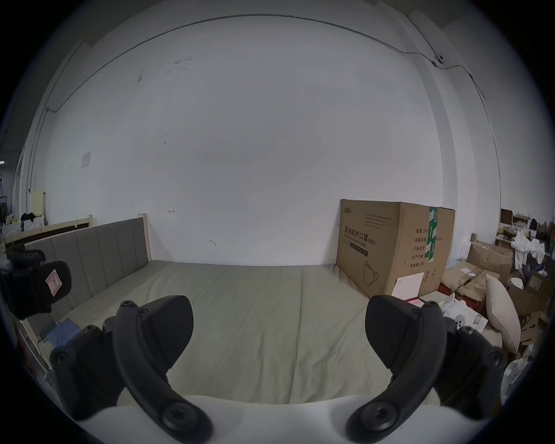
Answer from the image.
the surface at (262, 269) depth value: 107.4 centimetres
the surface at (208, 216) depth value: 108.5 centimetres
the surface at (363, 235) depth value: 83.9 centimetres
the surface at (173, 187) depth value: 103.5 centimetres
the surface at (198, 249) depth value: 111.4 centimetres
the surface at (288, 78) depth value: 95.5 centimetres
